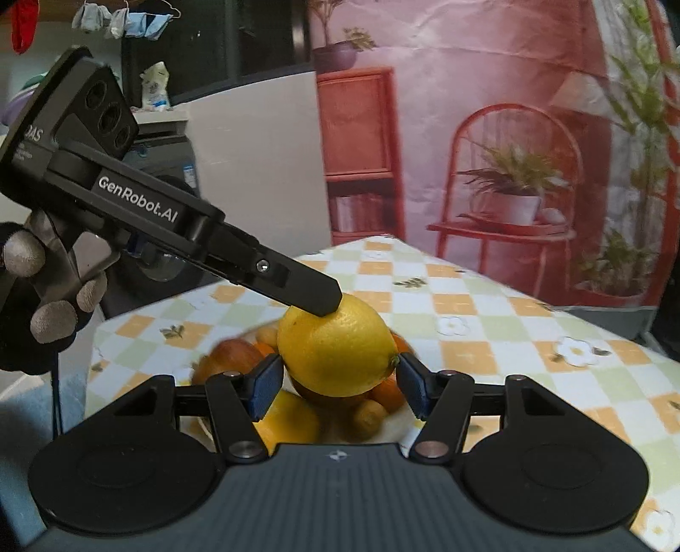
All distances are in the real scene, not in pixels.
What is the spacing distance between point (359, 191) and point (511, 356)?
0.634 metres

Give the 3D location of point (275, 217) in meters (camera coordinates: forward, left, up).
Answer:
(1.249, 0.255, 0.252)

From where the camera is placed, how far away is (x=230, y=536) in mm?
32

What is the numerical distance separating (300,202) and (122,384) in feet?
3.321

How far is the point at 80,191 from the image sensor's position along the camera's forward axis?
0.083 m

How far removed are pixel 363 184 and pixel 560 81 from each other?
644mm

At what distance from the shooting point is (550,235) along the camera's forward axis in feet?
2.466

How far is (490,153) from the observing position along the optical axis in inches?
27.82

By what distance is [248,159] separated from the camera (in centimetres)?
116.9

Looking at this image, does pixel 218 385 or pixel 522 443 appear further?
pixel 218 385

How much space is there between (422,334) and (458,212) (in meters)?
0.567

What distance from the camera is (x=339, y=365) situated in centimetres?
13.6

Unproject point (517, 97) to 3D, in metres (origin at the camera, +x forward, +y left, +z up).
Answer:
(0.619, -0.458, 0.470)

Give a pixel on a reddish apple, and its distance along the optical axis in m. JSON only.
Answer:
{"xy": [230, 361], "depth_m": 0.218}

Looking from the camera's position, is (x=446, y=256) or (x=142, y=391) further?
(x=446, y=256)

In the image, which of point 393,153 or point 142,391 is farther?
point 393,153

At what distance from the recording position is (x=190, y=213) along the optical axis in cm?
10.4

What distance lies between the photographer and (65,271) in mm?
122
